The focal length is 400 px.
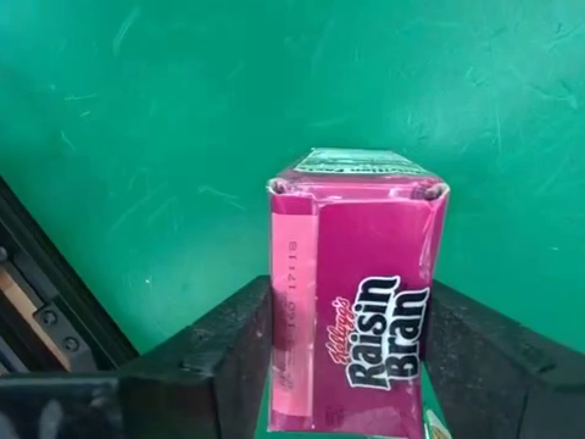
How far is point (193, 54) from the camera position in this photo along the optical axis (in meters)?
0.210

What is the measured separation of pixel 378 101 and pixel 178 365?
176 millimetres

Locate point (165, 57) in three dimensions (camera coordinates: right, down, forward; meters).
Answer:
(-0.068, -0.086, 0.213)

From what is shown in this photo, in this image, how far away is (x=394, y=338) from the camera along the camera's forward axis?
9.7 cm

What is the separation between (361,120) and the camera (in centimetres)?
20.6

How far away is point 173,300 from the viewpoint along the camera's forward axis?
25.1cm

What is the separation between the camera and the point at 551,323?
0.219m

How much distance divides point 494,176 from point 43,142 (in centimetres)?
25.5

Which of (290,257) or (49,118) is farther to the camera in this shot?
(49,118)

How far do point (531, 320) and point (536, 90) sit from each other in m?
0.126

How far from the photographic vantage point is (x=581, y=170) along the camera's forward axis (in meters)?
0.196

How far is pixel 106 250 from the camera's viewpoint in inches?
9.77

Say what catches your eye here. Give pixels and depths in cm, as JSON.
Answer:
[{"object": "pink Raisin Bran cereal box", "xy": [354, 293], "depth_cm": 9.6}]

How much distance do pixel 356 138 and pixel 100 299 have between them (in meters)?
0.190

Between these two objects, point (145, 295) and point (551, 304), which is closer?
point (551, 304)

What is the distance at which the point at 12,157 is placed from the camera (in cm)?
24.1

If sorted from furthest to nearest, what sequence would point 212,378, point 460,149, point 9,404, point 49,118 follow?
1. point 49,118
2. point 460,149
3. point 212,378
4. point 9,404

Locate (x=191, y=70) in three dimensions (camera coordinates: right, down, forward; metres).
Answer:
(-0.053, -0.079, 0.212)
